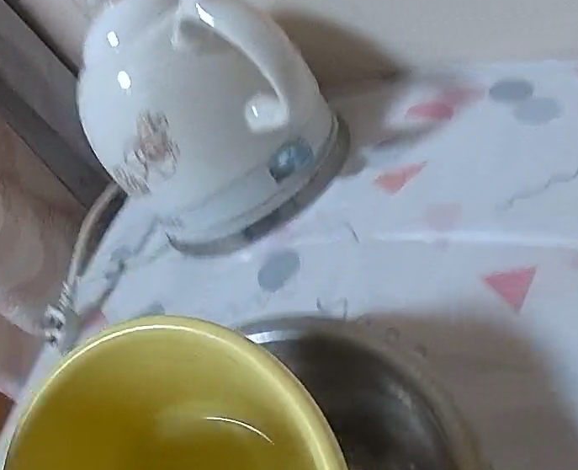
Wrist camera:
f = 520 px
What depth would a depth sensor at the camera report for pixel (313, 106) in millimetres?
335 mm
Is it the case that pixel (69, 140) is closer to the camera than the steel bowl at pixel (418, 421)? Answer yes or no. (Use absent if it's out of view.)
No
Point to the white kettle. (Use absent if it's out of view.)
(188, 94)
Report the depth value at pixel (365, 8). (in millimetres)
363 mm
